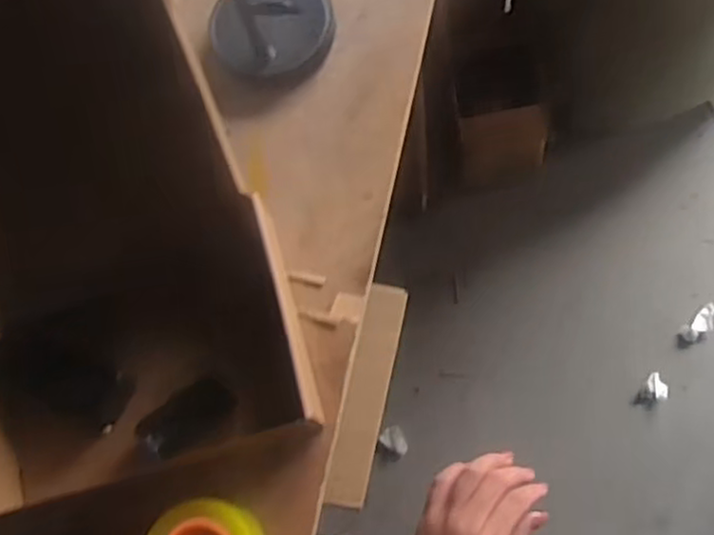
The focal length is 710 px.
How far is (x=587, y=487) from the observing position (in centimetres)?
144.1

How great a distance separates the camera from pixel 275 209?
2.868 ft

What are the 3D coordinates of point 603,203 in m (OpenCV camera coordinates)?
(0.542, -0.141, 1.527)

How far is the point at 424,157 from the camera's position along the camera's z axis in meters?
1.464

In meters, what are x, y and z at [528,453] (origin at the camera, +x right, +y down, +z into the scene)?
(0.370, 0.401, 1.499)

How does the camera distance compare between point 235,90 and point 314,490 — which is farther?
point 235,90

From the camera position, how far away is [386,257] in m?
1.521

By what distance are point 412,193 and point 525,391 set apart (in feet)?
1.628

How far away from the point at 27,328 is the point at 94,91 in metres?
0.296

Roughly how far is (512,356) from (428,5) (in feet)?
2.751

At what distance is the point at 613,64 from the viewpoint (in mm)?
1382

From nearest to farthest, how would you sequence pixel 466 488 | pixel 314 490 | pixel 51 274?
pixel 466 488, pixel 314 490, pixel 51 274

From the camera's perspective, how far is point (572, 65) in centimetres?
139.4

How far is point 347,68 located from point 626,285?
90.0 centimetres

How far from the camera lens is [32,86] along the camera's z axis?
2.719 ft

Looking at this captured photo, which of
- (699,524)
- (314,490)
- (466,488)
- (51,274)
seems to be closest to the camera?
(466,488)

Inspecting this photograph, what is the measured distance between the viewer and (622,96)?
1428 mm

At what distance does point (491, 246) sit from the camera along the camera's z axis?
1.545 meters

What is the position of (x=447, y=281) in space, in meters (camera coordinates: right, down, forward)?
(0.201, 0.030, 1.550)

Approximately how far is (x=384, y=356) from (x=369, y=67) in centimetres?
40.1

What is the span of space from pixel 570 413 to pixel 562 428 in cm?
3.7

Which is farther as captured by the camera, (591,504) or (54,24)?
(591,504)
